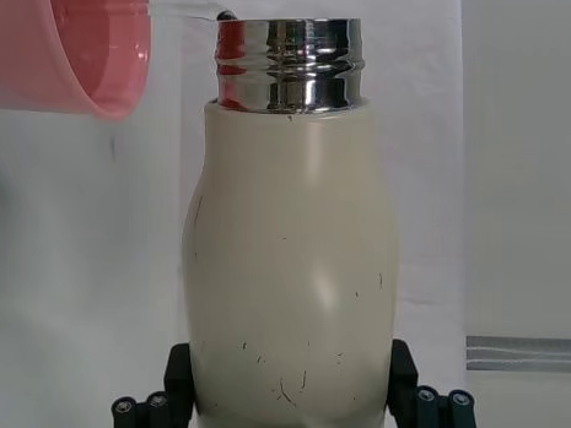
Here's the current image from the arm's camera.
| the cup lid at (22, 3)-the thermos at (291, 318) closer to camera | The cup lid. |
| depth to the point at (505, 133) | 78.3 cm. |
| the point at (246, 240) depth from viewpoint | 13.1 cm. |
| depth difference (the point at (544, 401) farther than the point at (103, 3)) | 61.2 cm. |
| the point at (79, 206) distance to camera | 28.7 cm. |
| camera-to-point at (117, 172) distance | 34.1 cm. |
